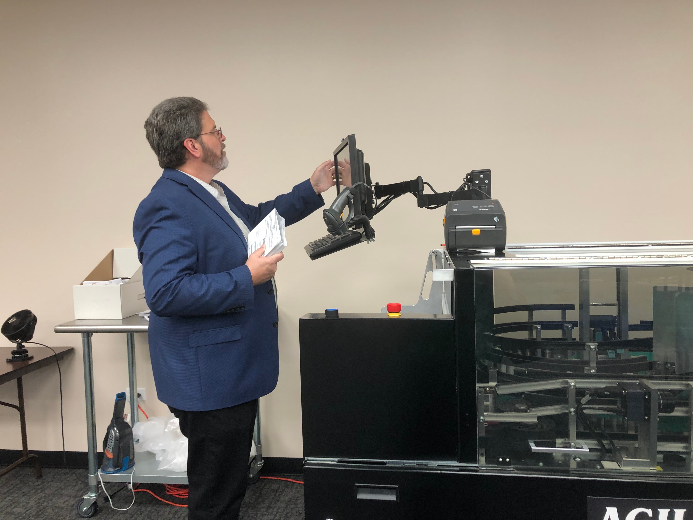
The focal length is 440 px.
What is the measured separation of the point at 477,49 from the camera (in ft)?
7.14

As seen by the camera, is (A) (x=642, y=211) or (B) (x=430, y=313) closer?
(B) (x=430, y=313)

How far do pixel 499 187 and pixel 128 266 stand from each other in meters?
2.00

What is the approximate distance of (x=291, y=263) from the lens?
2.35m

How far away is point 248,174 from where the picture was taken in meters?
2.36

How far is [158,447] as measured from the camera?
2191mm

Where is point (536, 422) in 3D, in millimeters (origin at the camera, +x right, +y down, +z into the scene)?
(419, 358, 972)

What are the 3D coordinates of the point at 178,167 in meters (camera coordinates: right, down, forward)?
(-0.56, -0.31, 1.48)

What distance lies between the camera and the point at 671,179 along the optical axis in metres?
2.13

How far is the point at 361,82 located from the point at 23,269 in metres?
2.14

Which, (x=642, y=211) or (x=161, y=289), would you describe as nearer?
(x=161, y=289)

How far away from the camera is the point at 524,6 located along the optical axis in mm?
2143

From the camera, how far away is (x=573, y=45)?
2129 millimetres

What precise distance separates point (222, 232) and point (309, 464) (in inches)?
29.3

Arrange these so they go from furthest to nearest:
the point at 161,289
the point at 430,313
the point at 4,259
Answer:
the point at 4,259 > the point at 430,313 > the point at 161,289

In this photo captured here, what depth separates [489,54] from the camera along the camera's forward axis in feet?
7.12

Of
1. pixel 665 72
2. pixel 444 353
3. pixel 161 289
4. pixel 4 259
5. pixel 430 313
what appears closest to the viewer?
pixel 444 353

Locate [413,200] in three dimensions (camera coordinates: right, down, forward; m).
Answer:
(0.35, -0.31, 2.27)

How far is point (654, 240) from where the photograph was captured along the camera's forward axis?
1959 millimetres

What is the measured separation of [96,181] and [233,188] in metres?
0.78

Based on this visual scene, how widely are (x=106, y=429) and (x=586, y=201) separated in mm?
2841

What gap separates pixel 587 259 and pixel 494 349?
267 mm
